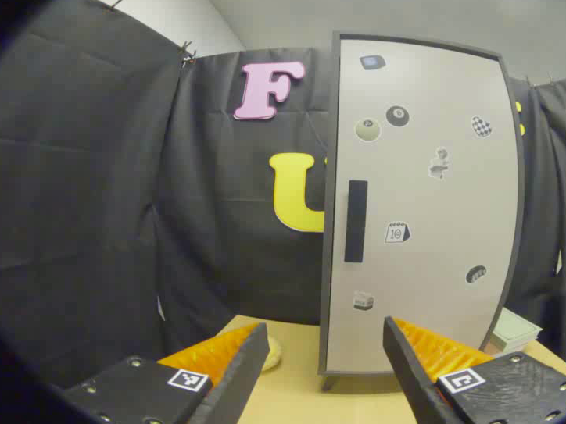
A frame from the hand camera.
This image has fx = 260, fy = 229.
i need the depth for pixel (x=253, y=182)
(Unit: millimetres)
968

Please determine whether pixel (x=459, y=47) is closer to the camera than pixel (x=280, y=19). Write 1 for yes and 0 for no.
1

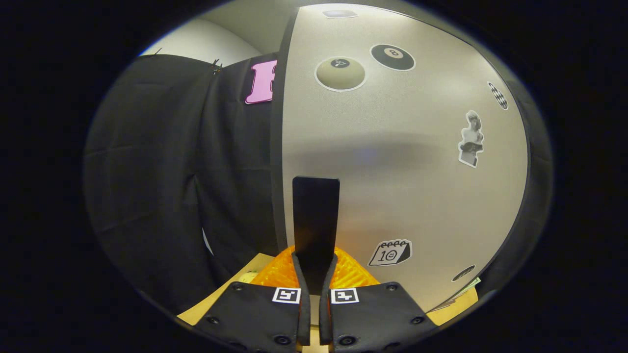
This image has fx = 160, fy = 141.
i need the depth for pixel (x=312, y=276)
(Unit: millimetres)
107

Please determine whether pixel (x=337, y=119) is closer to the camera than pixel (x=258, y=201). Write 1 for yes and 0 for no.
1

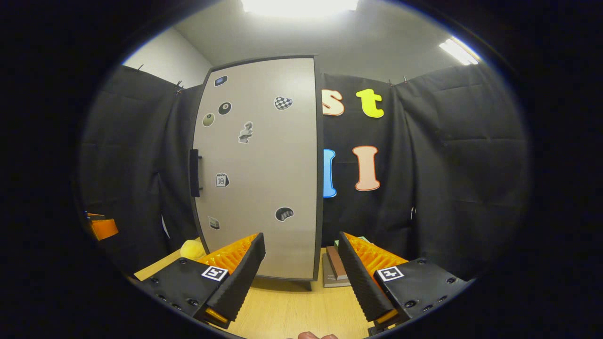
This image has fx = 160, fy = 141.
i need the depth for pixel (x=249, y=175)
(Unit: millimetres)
353

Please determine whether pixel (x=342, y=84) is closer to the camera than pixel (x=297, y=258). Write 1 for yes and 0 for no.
0

